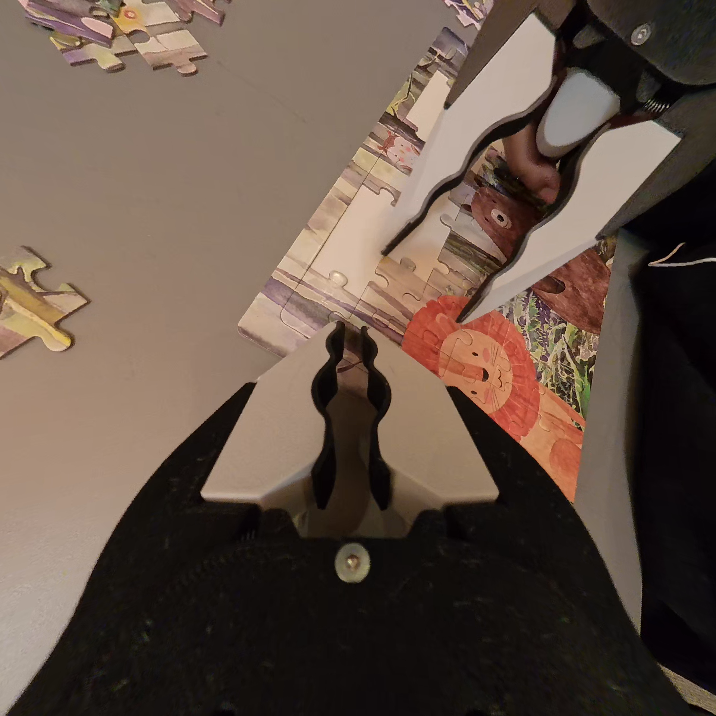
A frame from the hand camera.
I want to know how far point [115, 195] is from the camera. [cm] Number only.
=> 13.3
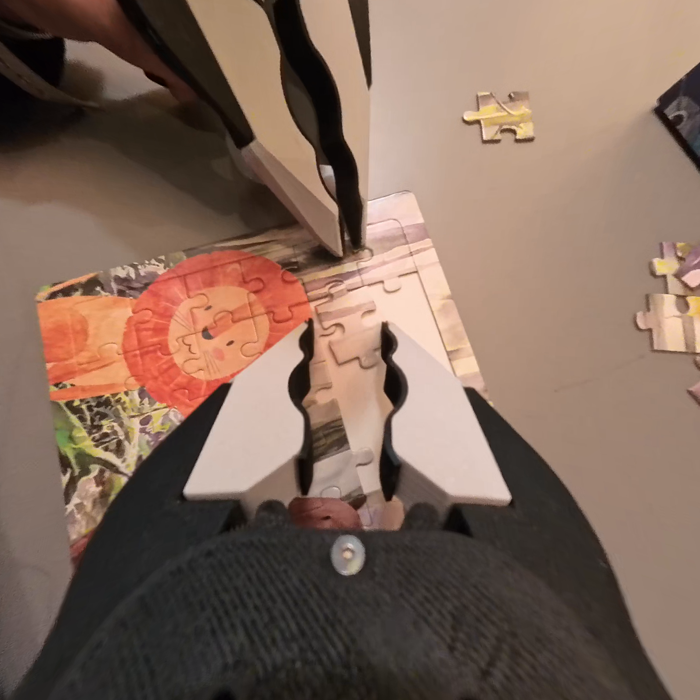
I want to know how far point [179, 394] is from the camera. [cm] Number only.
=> 15.3
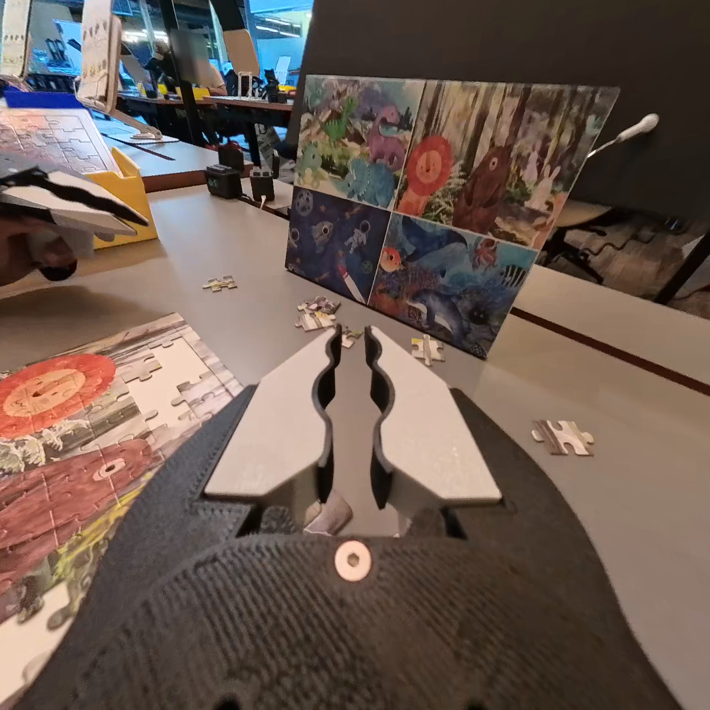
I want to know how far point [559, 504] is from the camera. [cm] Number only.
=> 6.3
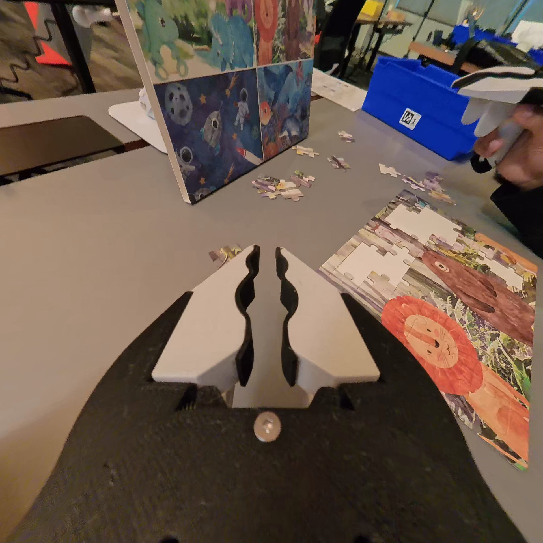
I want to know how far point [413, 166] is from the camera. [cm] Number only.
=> 45.8
